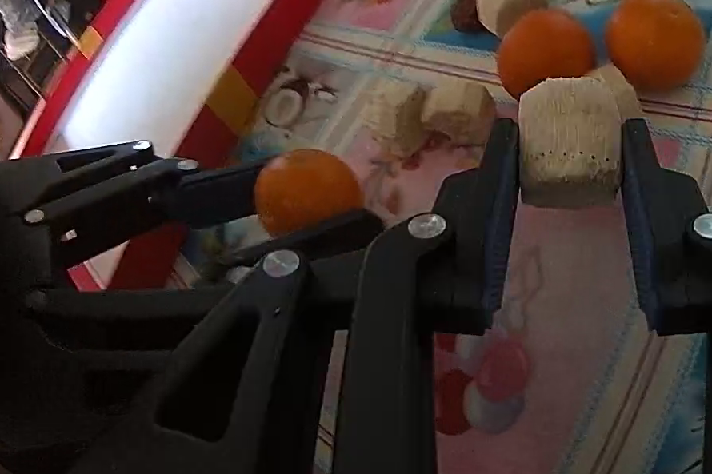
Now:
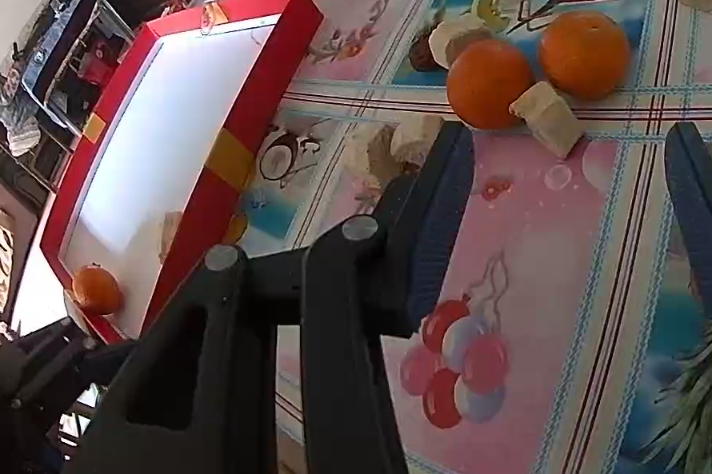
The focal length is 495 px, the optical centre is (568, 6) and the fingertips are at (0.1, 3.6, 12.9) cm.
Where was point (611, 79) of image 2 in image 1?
[683, 72]
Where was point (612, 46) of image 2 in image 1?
[689, 37]
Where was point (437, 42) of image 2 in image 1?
[487, 3]
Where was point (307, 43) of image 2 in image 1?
out of view
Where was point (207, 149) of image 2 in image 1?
[209, 83]
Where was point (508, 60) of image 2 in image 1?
[571, 35]
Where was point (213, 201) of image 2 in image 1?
[207, 141]
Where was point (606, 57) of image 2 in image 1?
[683, 48]
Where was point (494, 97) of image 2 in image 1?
[552, 74]
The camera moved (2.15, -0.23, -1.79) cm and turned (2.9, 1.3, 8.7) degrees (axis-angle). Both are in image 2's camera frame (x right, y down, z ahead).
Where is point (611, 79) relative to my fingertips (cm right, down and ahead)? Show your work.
In image 1: (683, 72)
Lens distortion: small
Corrected for the turn = (683, 72) rotated by (-2.9, -1.3, -8.7) degrees = (683, 80)
Shift in x = 683 - 611 = 72 px
Pixels from centre = 683 - 568 = 115 px
Depth = (focal length * move right - pixels from centre * move ahead) / shift = (495 * 2.15 - 115 * (-1.79)) / 72 = (1064.25 - (-205.85)) / 72 = 1270.1 / 72 = 17.6 cm
Right of the camera = (x - centre x) * depth / focal length = (611 - 568) * 17.6 / 495 = 1.5 cm
Down from the camera = (y - centre y) * depth / focal length = (79 - 6) * 17.6 / 495 = 2.6 cm
Offset = (right, down, depth) - fingertips = (1.5, 2.6, 17.6) - (0.1, 3.6, 12.9) = (1.4, -1.0, 4.7) cm
Would closing now pinch that exact spot? no
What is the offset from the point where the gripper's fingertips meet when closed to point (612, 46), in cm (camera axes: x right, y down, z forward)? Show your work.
In image 1: (689, 37)
Lens distortion: small
Corrected for the turn = (689, 37) rotated by (-2.9, -1.3, -8.7) degrees = (683, 44)
Shift in x = 683 - 612 = 71 px
Pixels from centre = 683 - 568 = 115 px
Depth = (focal length * move right - pixels from centre * move ahead) / shift = (495 * 2.15 - 115 * (-1.79)) / 71 = (1064.25 - (-205.85)) / 71 = 1270.1 / 71 = 17.9 cm
Right of the camera = (x - centre x) * depth / focal length = (612 - 568) * 17.9 / 495 = 1.6 cm
Down from the camera = (y - centre y) * depth / focal length = (46 - 6) * 17.9 / 495 = 1.4 cm
Offset = (right, down, depth) - fingertips = (1.6, 1.4, 17.9) - (0.1, 3.6, 12.9) = (1.5, -2.2, 5.0) cm
Would closing now pinch that exact spot? no
